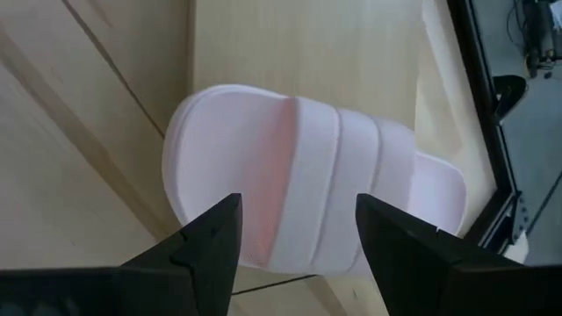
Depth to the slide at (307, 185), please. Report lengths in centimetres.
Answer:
~13.6 centimetres
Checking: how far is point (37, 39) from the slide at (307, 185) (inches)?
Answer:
~6.6 inches
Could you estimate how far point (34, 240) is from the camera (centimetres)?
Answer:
~16.1 centimetres
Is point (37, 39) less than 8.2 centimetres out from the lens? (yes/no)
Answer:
no
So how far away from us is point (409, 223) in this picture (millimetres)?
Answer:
~81 millimetres
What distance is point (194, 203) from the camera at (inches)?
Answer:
~4.9 inches
